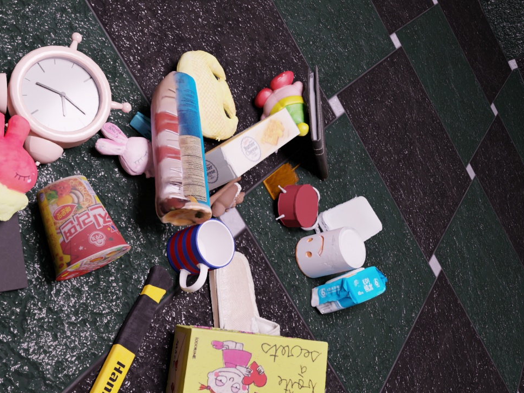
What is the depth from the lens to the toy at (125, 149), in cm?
75.3
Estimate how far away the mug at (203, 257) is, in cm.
75.8
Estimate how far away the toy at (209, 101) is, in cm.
87.8
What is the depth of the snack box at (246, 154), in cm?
87.4
